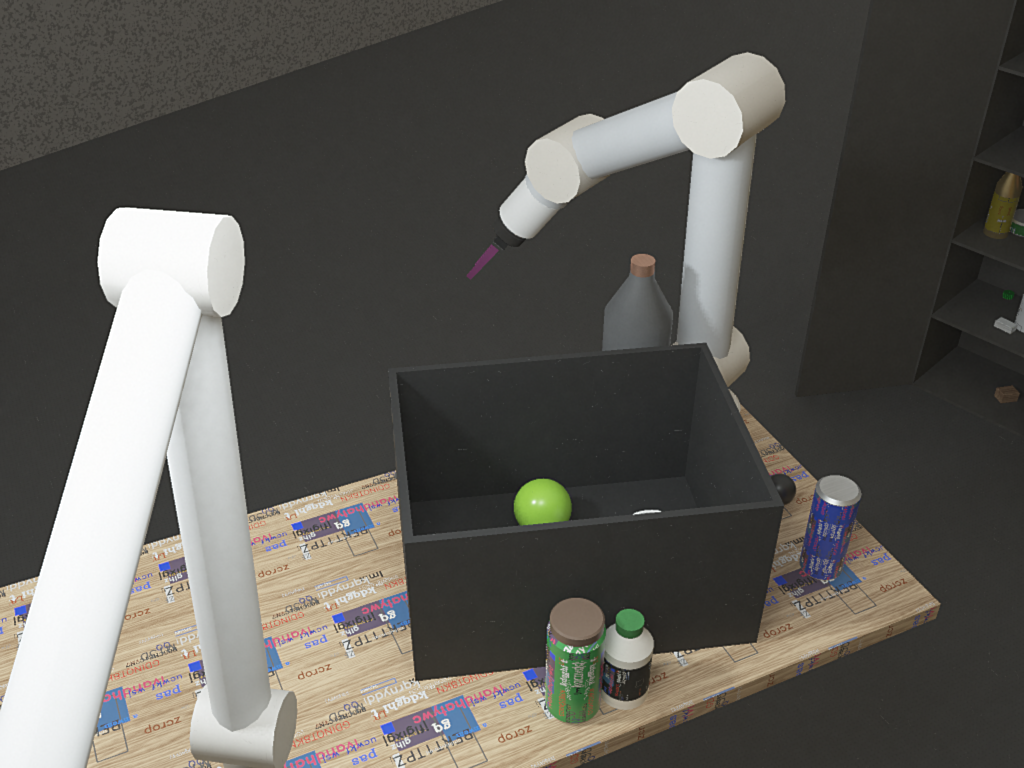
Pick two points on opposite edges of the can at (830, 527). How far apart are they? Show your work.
Physical size ≈ 5.1 cm
Opposite edges: (808, 522), (851, 533)
Apparent size = √((851 − 808)² + (533 − 522)²) = 44 px
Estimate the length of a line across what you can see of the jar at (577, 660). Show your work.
Physical size ≈ 5.9 cm
Opposite edges: (546, 659), (603, 662)
Apparent size = √((603 − 546)² + (662 − 659)²) = 57 px
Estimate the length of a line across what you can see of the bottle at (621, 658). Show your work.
Physical size ≈ 5.0 cm
Opposite edges: (604, 657), (651, 661)
Apparent size = √((651 − 604)² + (661 − 657)²) = 47 px
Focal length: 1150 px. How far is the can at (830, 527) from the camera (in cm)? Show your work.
Distance from the camera = focal length × physical size / apparent size = 1150 × 5.1 / 44 = 133.3 cm
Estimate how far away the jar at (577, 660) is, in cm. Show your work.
Distance from the camera = focal length × physical size / apparent size = 1150 × 5.9 / 57 = 119.0 cm
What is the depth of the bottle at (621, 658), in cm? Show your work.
Distance from the camera = focal length × physical size / apparent size = 1150 × 5.0 / 47 = 122.3 cm
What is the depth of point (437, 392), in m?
1.422
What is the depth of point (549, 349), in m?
3.115
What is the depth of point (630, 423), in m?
1.497
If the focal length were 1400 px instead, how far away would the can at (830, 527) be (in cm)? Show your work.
Distance from the camera = focal length × physical size / apparent size = 1400 × 5.1 / 44 = 162.3 cm
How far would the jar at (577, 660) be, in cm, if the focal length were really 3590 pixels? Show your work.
Distance from the camera = focal length × physical size / apparent size = 3590 × 5.9 / 57 = 371.6 cm
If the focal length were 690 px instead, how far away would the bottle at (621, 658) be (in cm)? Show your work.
Distance from the camera = focal length × physical size / apparent size = 690 × 5.0 / 47 = 73.4 cm
